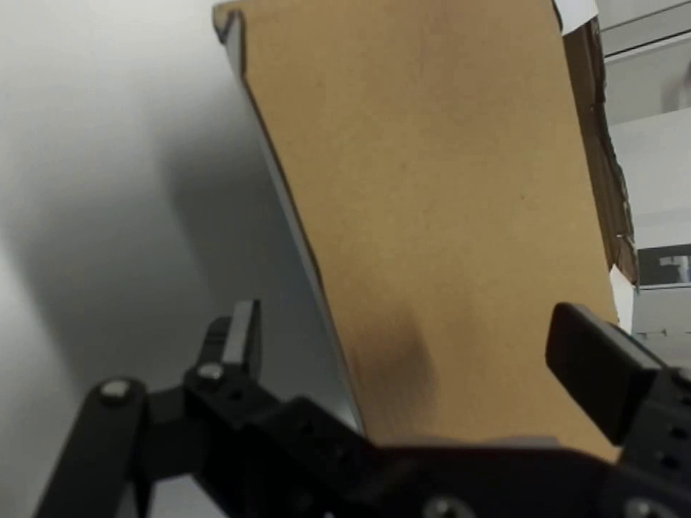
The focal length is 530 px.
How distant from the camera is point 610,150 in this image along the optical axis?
0.36 meters

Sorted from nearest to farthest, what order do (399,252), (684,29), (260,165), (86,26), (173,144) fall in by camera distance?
(399,252) < (86,26) < (173,144) < (260,165) < (684,29)

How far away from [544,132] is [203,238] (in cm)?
16.0

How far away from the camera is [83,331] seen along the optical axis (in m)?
0.20

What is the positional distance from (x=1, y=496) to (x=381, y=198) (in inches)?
6.41

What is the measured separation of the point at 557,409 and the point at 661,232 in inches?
141.44

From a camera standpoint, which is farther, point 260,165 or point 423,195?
point 260,165

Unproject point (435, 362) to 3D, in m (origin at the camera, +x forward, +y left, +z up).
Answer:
(0.184, -0.031, -0.036)

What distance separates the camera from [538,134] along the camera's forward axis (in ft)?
0.70

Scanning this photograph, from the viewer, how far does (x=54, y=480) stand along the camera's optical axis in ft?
0.27

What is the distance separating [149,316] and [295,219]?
113mm

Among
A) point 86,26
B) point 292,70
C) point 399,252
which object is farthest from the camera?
point 86,26

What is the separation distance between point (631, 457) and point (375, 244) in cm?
9.3

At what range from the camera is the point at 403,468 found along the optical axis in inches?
3.20

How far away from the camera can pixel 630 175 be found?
324.6 centimetres

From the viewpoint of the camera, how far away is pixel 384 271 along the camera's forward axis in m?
0.17

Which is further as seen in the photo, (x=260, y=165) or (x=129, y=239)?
(x=260, y=165)

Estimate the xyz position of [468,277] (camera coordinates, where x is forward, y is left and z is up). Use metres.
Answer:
(0.193, -0.044, -0.007)

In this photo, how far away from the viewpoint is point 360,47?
16.2 cm

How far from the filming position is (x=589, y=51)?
1.133 feet

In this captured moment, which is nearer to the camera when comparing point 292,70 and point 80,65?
point 292,70

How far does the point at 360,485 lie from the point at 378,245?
3.81 inches

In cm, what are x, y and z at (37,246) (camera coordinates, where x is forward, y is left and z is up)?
(19.1, 11.6, 0.5)
